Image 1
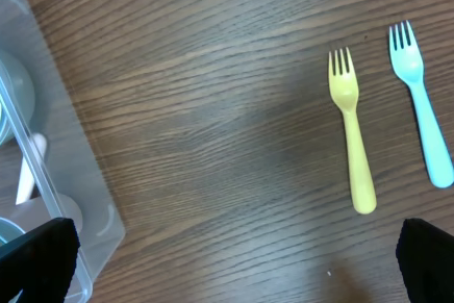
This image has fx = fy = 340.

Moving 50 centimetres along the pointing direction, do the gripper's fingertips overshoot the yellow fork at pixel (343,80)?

yes

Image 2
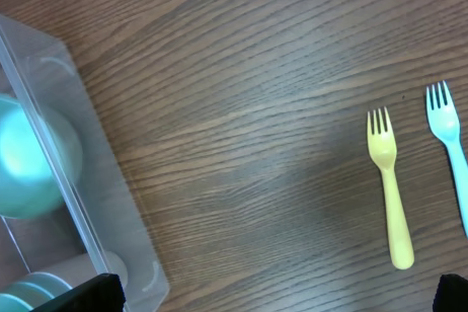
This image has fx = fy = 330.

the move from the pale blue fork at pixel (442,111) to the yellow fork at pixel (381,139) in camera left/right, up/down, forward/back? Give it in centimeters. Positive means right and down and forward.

[-5.2, +2.4, +1.2]

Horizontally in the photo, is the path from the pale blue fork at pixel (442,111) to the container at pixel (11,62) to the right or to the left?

left

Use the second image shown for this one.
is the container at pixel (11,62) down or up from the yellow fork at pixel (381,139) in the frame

up

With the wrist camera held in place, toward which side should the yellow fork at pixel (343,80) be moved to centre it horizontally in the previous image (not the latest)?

left

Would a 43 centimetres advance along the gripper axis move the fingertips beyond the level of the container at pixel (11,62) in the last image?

yes

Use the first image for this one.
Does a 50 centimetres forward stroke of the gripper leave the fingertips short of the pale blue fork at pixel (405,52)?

no

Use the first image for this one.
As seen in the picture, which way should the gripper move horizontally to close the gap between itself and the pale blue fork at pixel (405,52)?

right

